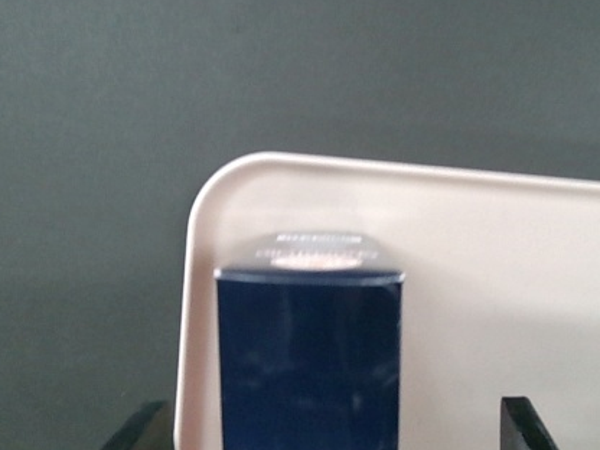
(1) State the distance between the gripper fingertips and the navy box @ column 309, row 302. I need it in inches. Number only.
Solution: 1.2
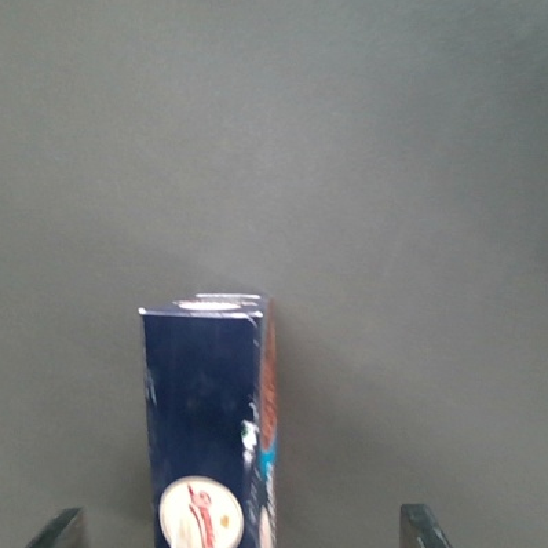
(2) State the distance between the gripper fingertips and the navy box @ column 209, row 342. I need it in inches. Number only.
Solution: 2.4
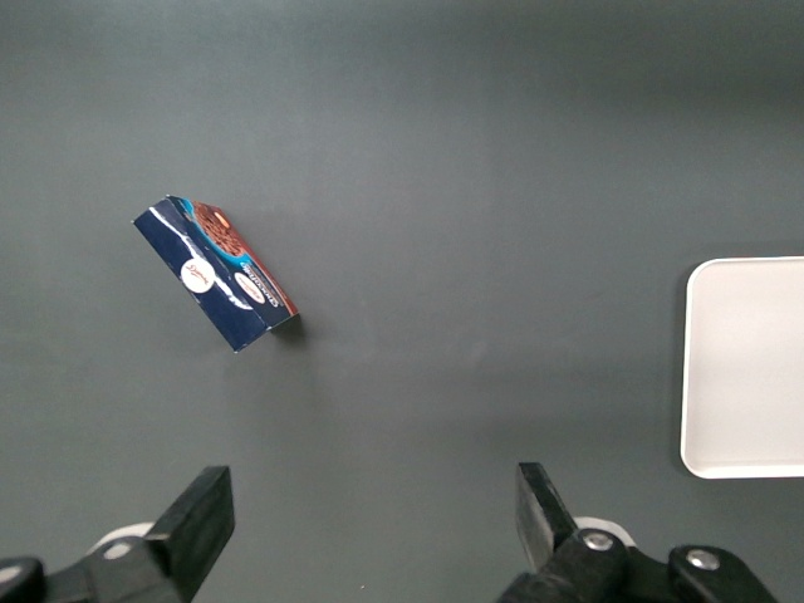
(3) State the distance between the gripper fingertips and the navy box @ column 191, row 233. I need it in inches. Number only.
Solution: 14.1
